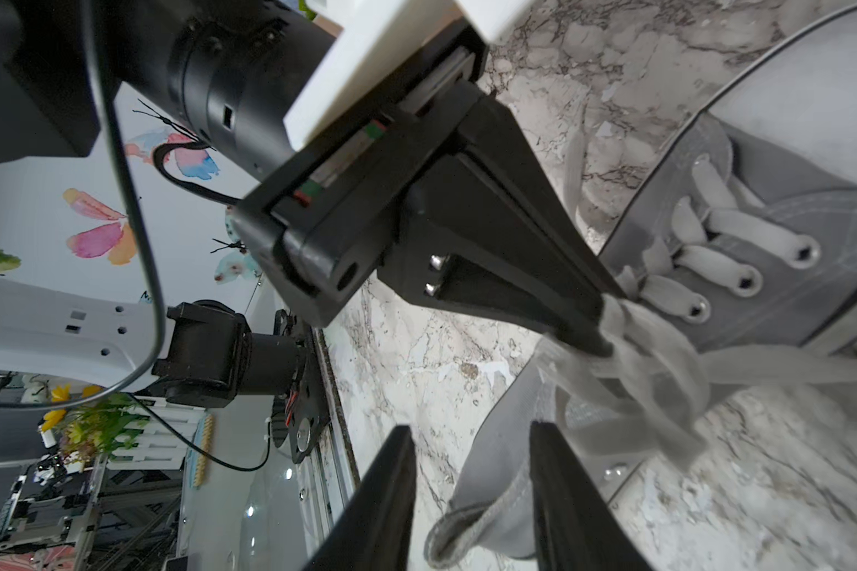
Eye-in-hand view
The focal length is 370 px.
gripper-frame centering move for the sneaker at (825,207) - 10.4 centimetres to the right and 4.7 centimetres up.
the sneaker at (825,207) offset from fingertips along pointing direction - 3.8 centimetres.
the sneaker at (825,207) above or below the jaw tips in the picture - Above.
